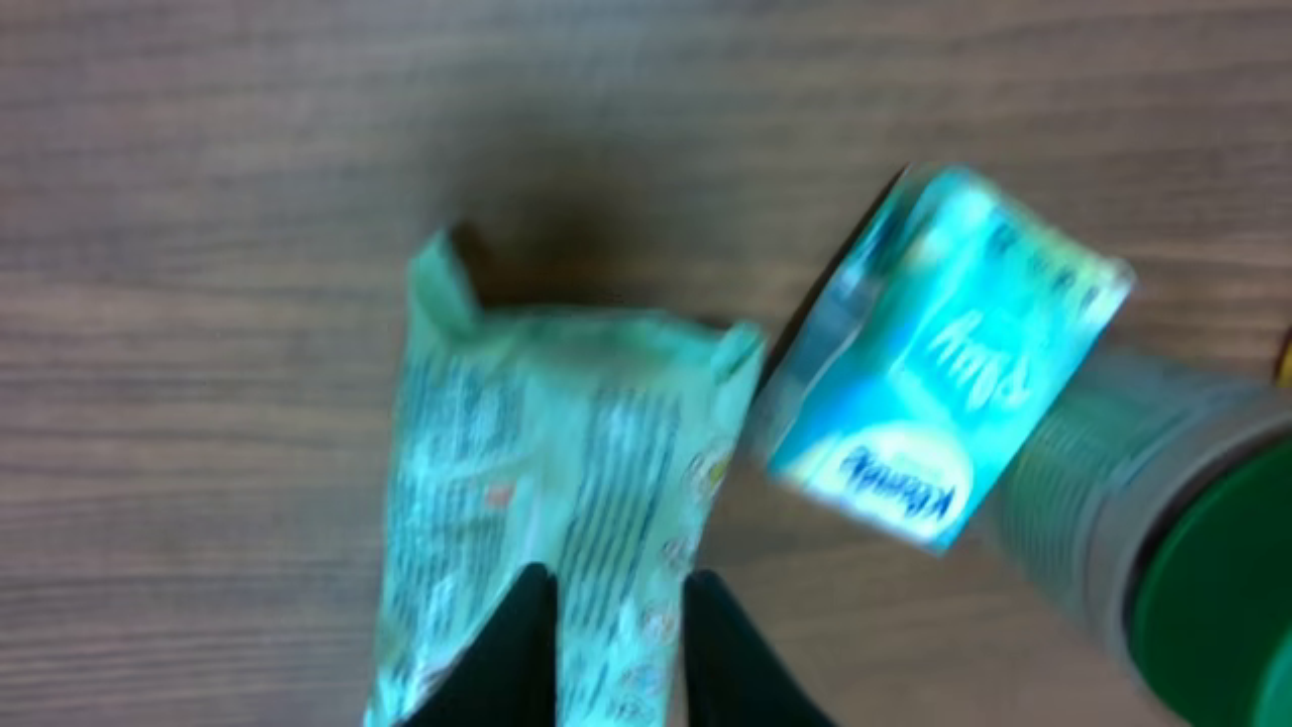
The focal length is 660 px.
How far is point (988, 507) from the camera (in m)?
0.15
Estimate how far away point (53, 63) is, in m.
0.12
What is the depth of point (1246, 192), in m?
0.16
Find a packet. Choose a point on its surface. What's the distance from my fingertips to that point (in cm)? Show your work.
Where the fingertips would meet: pixel (639, 600), depth ≈ 9.5 cm
Packet: pixel (965, 303), depth ≈ 13.1 cm
Ahead = object depth - fingertip depth = 13.1 - 9.5 = 3.6 cm
Right of the fingertips ≈ 6.6 cm
Down from the fingertips ≈ -4.6 cm
Distance = sqrt(ahead^2 + right^2 + down^2) = sqrt(3.6^2 + 6.6^2 + (-4.6)^2) = 8.8 cm
